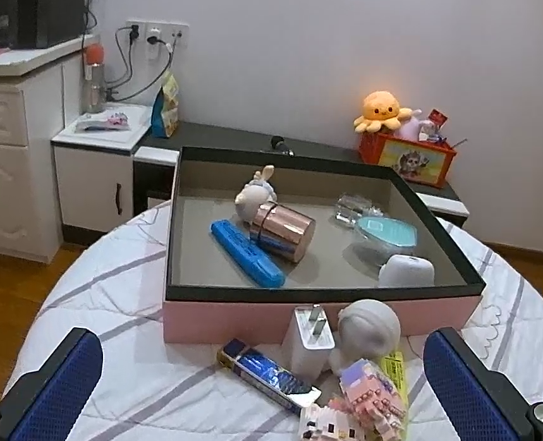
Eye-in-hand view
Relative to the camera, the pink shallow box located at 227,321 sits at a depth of 27.6 centimeters.
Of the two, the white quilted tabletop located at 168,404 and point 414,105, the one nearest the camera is the white quilted tabletop located at 168,404.
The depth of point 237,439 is 22.3 centimeters.
